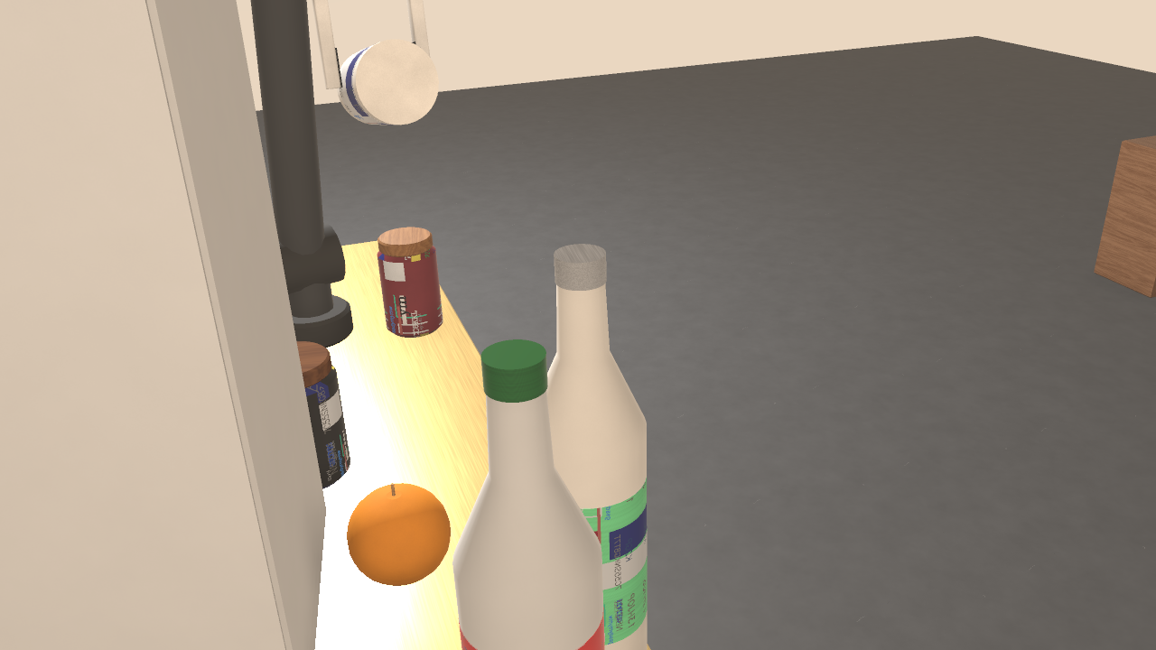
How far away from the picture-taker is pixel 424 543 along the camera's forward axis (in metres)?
0.72

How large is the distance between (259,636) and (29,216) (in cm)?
28.3

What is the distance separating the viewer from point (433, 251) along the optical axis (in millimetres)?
1124

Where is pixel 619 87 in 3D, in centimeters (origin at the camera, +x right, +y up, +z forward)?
(22.6, 128.2, 520.3)

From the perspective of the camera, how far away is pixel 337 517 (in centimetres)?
83.3

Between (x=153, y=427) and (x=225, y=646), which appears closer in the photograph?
(x=153, y=427)

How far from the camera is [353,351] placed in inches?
44.06

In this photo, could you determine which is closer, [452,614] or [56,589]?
[56,589]

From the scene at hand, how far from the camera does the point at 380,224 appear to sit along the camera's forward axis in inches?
130.83

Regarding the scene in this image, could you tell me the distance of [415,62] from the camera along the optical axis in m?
0.73

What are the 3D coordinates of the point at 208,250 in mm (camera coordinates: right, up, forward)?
(-187, 38, 488)

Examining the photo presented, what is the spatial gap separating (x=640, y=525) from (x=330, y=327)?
0.62 meters

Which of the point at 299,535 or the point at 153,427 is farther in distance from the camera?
the point at 299,535

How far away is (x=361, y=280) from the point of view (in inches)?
51.67

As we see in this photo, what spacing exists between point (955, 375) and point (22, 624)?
207.0cm

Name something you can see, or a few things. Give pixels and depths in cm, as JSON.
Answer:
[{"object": "bottle", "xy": [526, 525], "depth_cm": 45.7}]

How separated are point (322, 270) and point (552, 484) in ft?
2.33

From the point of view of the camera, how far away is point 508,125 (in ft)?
14.86
